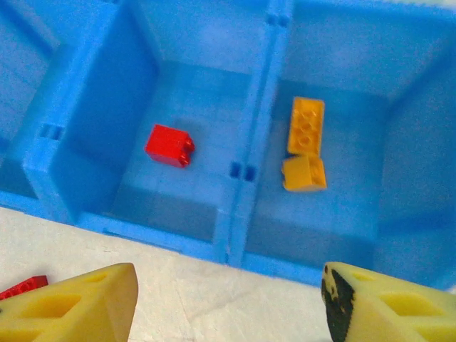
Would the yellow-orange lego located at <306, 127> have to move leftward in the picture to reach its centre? yes
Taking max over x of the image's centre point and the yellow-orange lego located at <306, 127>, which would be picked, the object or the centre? the object
